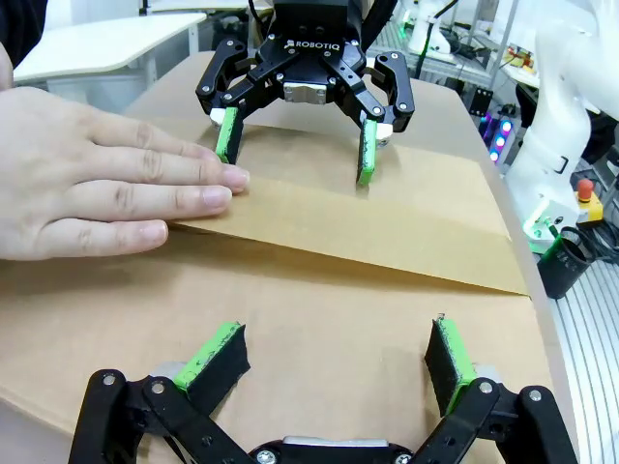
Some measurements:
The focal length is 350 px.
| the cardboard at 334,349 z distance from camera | 0.147 meters |
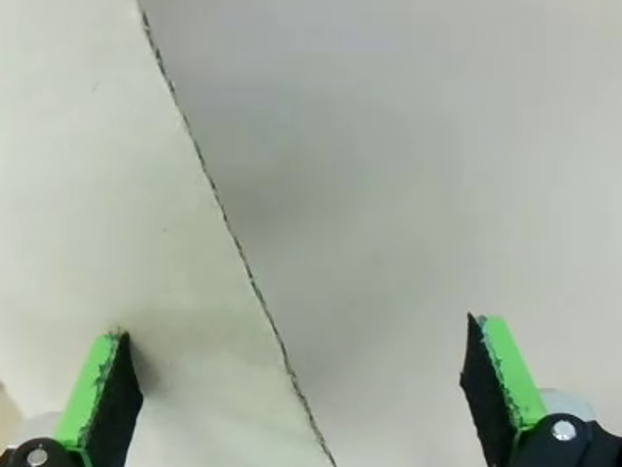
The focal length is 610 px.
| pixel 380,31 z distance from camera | 0.305 meters |
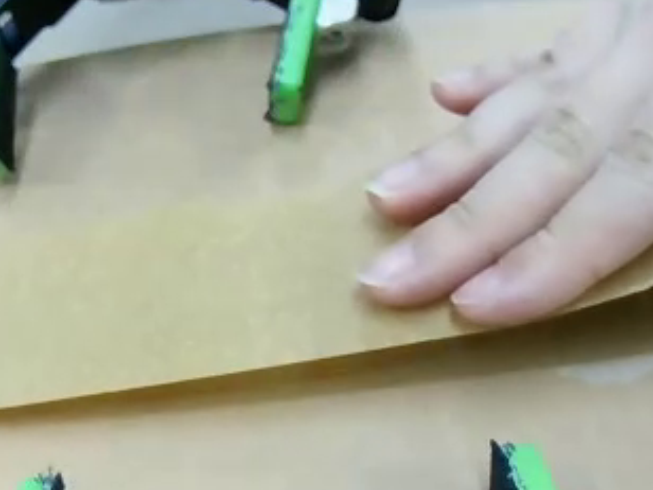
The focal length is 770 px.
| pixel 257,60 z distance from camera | 0.240 meters |
